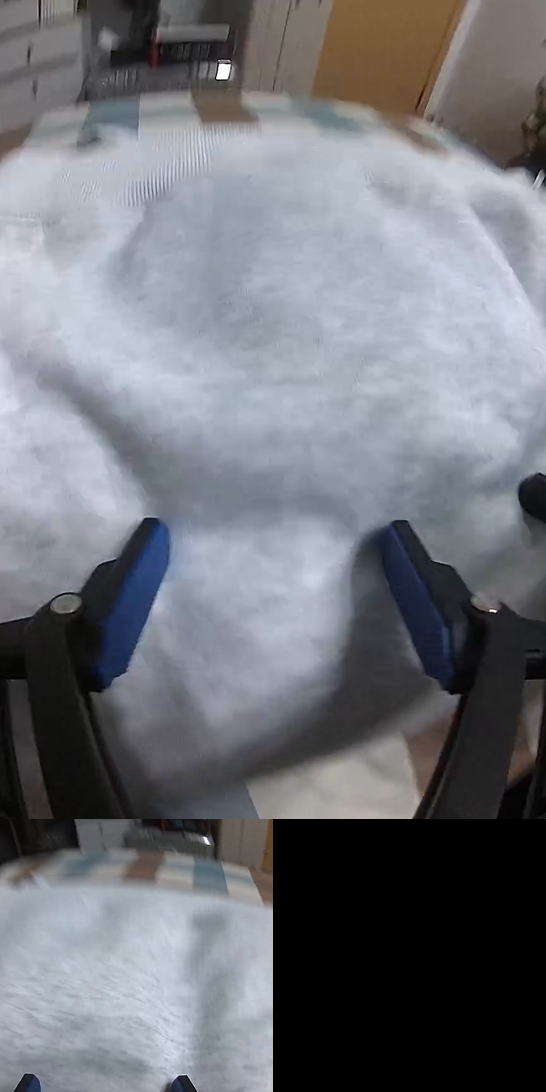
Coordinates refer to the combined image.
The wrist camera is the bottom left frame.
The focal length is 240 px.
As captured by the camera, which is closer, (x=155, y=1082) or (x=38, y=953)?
(x=155, y=1082)

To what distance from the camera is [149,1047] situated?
0.12m

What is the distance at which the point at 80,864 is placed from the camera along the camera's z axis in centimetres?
48.4

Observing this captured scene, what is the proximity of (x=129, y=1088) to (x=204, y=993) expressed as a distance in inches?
2.97

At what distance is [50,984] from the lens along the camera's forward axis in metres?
0.16

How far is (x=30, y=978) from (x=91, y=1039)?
2.68 inches

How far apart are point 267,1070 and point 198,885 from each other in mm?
335

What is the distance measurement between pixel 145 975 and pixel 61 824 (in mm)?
1682

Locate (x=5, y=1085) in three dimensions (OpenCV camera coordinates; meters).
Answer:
(-0.075, 0.072, 0.106)

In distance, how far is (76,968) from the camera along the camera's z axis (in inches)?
6.52

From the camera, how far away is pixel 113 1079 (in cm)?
11.1

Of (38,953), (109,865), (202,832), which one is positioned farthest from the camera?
(202,832)

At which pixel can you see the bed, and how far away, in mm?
[178,867], 448 mm

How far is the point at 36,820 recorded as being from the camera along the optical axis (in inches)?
58.44

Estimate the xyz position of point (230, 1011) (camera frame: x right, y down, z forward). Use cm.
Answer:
(5.9, 3.1, 13.6)

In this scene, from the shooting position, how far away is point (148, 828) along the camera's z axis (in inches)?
44.98

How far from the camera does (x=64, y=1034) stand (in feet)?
0.42

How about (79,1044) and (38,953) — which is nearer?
(79,1044)
